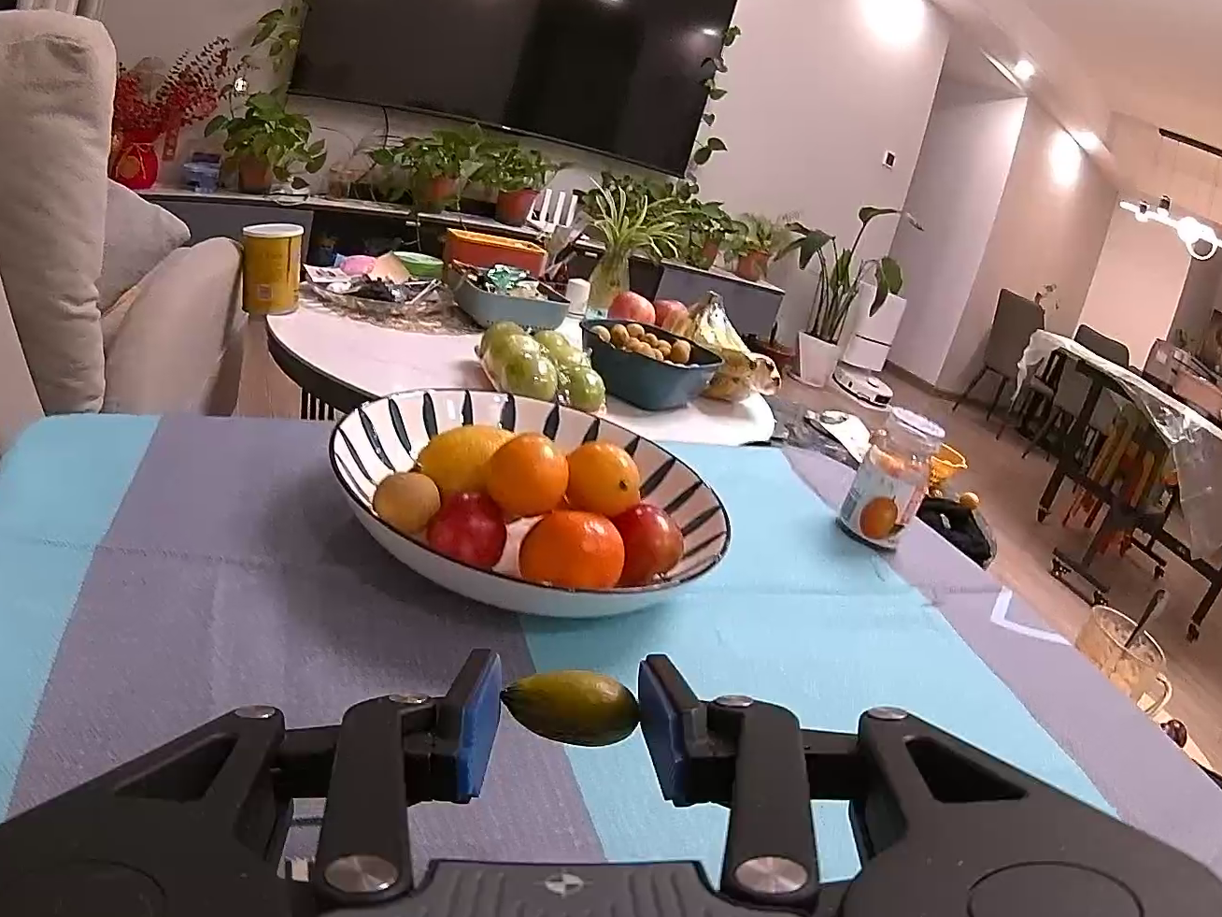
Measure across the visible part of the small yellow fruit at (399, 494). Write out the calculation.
Physical span ≈ 2.4 cm
Edge pixels: (380, 482), (433, 515)
Span in pixels = √((433 − 380)² + (515 − 482)²) = 62 px
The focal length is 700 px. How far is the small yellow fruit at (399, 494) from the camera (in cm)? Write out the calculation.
Distance = focal length × physical span ÷ span in pixels = 700 × 2.4 ÷ 62 = 27.1 cm
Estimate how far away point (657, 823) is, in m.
0.194
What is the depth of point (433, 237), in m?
2.244
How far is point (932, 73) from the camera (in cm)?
293.7
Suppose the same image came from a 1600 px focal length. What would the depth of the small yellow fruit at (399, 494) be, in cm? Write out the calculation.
Distance = focal length × physical span ÷ span in pixels = 1600 × 2.4 ÷ 62 = 61.9 cm
